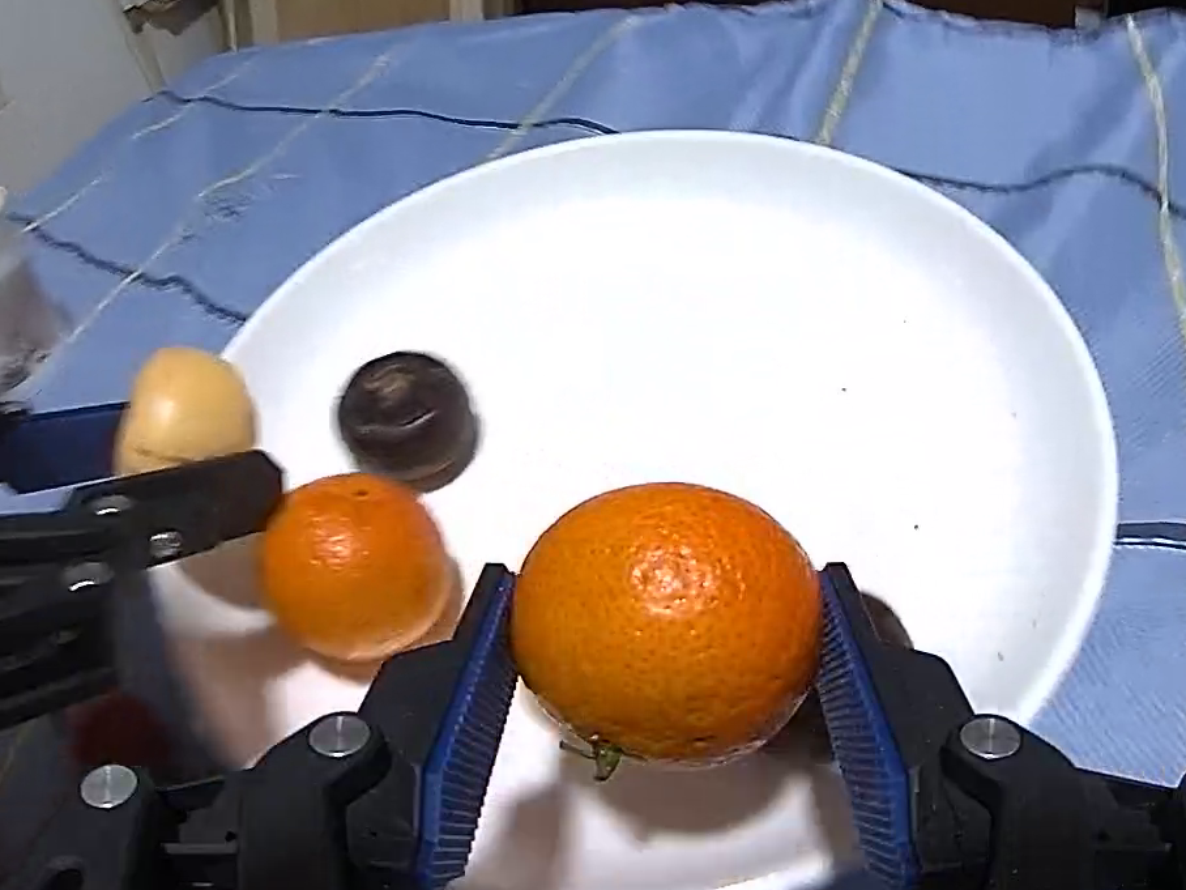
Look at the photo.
### Before the grasp: does the orange at (666,613) fit within a 0.07 m grip aperture?
Yep.

### How long would a straight line from the orange at (666,613) to the plate at (783,324) be? Reply in plain English.
Roughly 0.167 m in a straight line.

